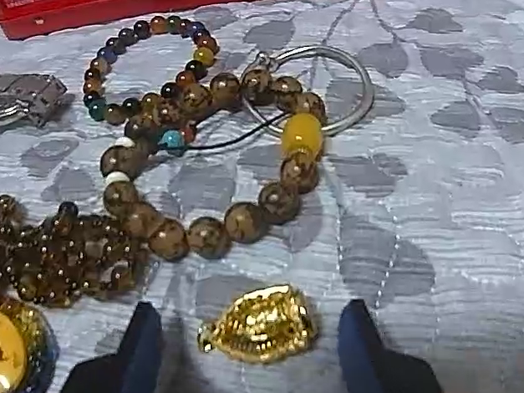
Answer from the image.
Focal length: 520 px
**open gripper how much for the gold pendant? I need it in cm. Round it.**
2 cm

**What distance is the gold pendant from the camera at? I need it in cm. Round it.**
12 cm

